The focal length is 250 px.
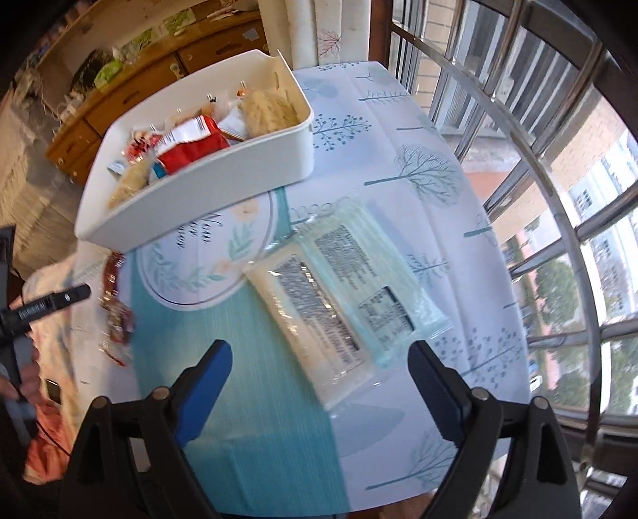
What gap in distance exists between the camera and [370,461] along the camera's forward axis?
7.15 inches

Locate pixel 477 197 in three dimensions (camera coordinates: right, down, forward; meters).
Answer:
(0.192, -0.095, 0.241)

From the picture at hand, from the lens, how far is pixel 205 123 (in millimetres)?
161

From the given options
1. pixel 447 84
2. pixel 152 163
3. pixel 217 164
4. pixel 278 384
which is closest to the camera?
pixel 217 164

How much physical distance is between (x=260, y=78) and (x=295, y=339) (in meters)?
0.392

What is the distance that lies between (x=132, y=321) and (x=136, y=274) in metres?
0.062

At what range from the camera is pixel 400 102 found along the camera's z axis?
29.2 cm

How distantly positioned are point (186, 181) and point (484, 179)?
1.354 m

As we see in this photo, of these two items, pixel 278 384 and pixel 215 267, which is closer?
pixel 278 384

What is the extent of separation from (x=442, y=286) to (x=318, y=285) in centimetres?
12.4

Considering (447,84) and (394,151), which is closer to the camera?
(394,151)

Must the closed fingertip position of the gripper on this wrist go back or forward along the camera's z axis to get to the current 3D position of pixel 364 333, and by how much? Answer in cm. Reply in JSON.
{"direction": "forward", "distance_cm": 6.9}

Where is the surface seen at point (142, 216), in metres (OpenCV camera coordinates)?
(-0.192, -0.064, 0.208)

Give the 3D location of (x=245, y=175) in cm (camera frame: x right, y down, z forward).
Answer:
(-7.4, -9.8, 22.0)

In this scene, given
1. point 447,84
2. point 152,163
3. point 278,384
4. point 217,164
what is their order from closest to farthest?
point 217,164
point 278,384
point 152,163
point 447,84

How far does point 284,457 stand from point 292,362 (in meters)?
0.102

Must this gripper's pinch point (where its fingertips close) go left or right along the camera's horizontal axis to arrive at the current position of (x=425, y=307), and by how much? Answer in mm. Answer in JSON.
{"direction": "right", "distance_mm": 96}

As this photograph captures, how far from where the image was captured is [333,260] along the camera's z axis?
0.697ft

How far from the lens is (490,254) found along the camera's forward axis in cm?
22.3

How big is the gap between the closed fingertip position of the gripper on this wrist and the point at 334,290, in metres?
0.080

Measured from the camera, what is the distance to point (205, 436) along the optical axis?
0.199 metres

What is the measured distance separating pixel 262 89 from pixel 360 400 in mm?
458

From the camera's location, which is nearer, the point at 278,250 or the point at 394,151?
the point at 278,250

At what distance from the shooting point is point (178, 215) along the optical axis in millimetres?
239

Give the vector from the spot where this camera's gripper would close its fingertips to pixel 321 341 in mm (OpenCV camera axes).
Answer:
(0, 18, 67)

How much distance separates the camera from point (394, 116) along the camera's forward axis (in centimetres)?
28.3

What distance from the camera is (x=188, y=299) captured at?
239 millimetres
